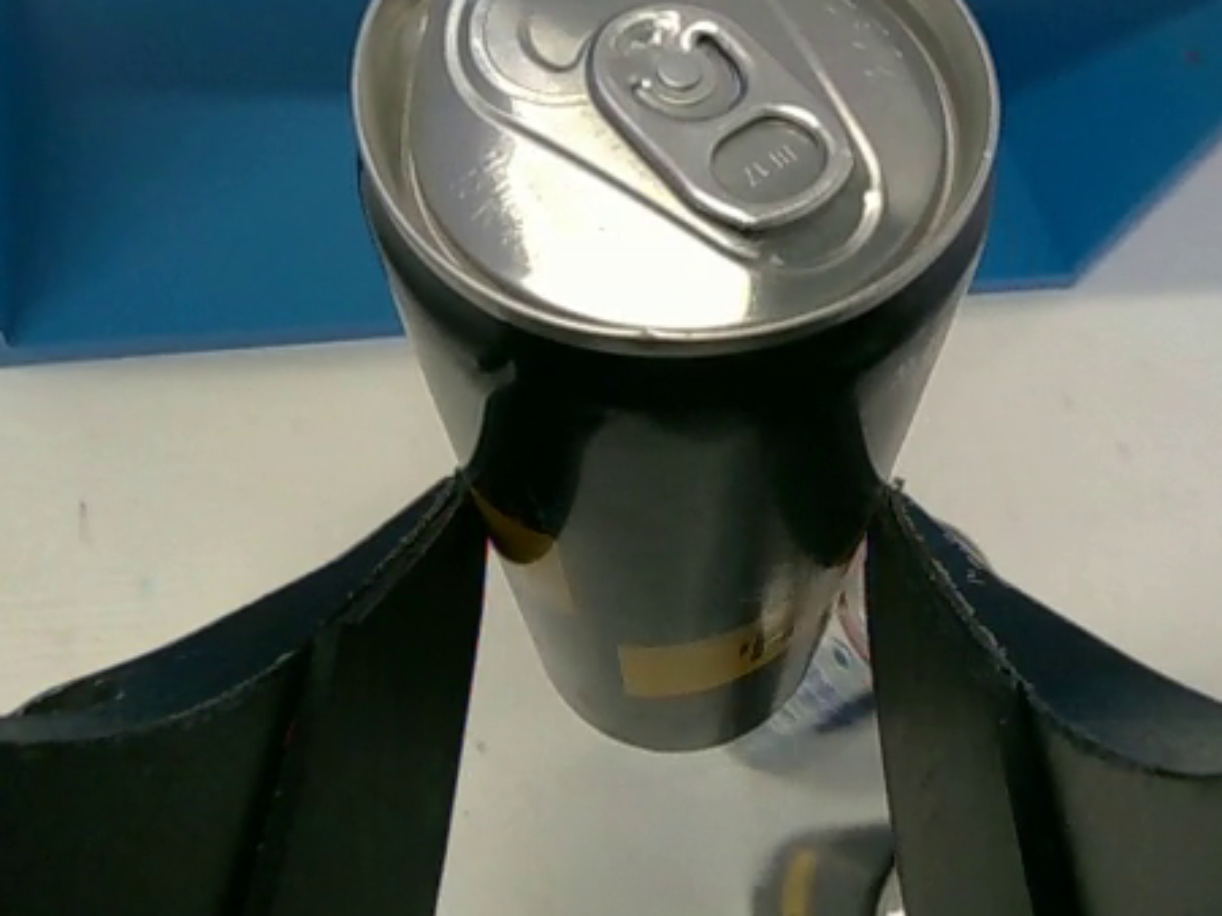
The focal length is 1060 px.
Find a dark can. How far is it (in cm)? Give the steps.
Location: (678, 117)
Endpoints: (431, 391), (988, 178)
Apparent size = √((988 - 431)² + (391 - 178)²) = 596 px
Actual size ≈ 5.3 cm
Depth = focal length · actual size / apparent size = 1060 · 5.3 / 596 = 9.4 cm
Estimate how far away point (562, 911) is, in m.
0.359
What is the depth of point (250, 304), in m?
0.419
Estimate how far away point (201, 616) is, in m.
0.369
